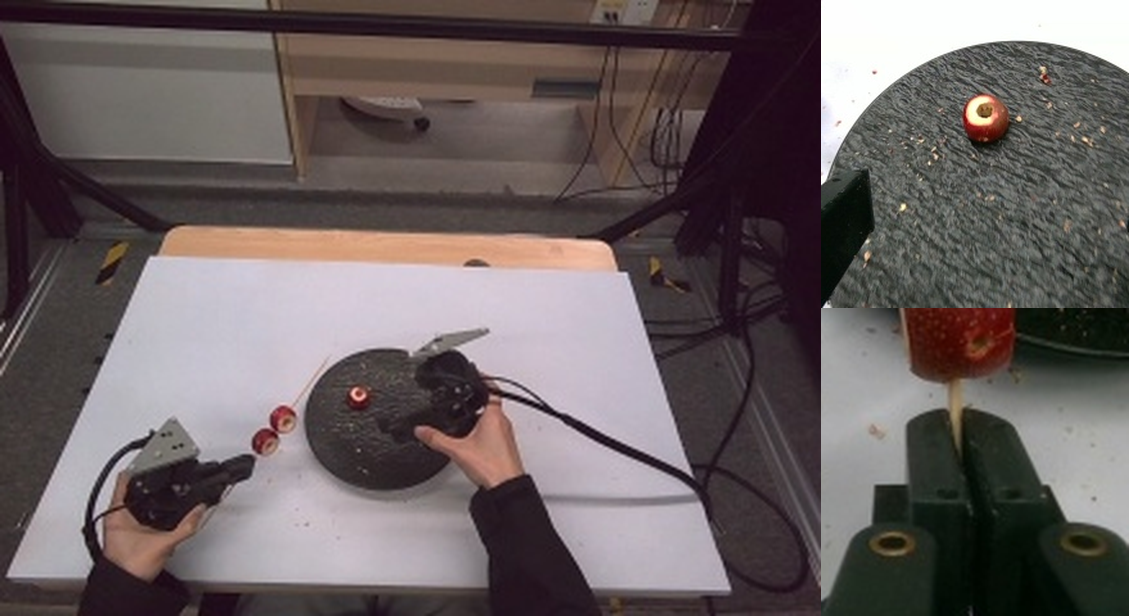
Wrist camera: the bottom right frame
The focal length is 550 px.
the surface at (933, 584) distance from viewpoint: 6.5 cm.
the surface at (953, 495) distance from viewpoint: 8.2 cm.
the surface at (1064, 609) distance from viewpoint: 6.6 cm.
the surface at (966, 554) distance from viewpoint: 8.2 cm.
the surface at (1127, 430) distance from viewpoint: 19.4 cm.
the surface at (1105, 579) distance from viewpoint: 6.7 cm.
